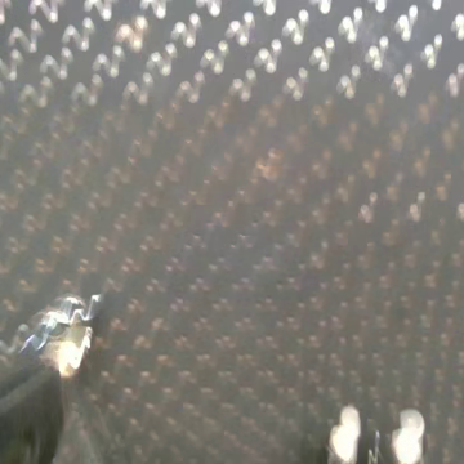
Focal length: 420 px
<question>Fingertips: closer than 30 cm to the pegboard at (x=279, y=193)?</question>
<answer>yep</answer>
